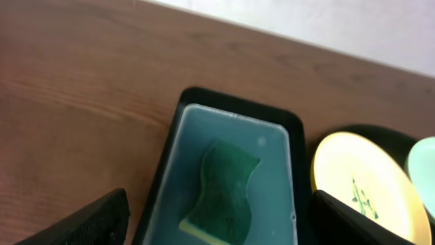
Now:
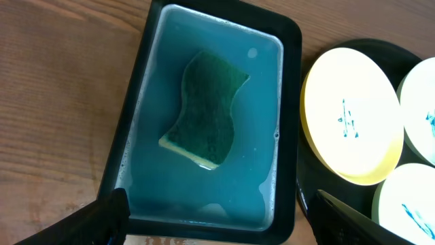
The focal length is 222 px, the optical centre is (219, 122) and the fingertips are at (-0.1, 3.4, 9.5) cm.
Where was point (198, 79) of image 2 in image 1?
[216, 164]
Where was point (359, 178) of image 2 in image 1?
out of view
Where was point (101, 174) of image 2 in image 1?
out of view
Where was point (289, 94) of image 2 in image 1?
[298, 176]
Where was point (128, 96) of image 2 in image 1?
[154, 181]
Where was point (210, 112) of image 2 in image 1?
[227, 194]
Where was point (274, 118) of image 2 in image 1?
[288, 200]
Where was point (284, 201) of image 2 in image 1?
out of view
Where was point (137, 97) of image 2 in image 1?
[161, 182]
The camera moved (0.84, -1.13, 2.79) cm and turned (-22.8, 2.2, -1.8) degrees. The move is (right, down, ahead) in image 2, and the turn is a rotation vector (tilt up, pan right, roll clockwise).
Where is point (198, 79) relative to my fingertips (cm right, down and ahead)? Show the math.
Same point in image 1: (216, 164)
Lens distortion: small
Corrected for the turn = (216, 164) rotated by (22.8, -2.2, 1.8) degrees = (207, 74)
Parallax in x = 207 - 198 = 9 px, too small to triangulate
Depth by eye ≈ 24.2 cm
Right of the camera = (x - centre x) * depth / focal length = (198 - 219) * 24.2 / 222 = -2.3 cm
Down from the camera = (y - centre y) * depth / focal length = (79 - 122) * 24.2 / 222 = -4.7 cm
Offset = (right, down, depth) - fingertips = (-2.3, -4.7, 24.2) - (-0.1, 3.4, 9.5) = (-2.2, -8.1, 14.7) cm
Would the fingertips close on that exact spot? no
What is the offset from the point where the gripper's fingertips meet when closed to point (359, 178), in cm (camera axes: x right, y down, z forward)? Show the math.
Same point in image 1: out of view, so can't triangulate
Depth by eye ≈ 27.8 cm
Right of the camera ≈ 17.8 cm
Down from the camera ≈ 7.1 cm
Offset = (right, down, depth) - fingertips = (17.8, 7.1, 27.8) - (-0.1, 3.4, 9.5) = (17.9, 3.7, 18.3) cm
Would the fingertips close on that exact spot? no
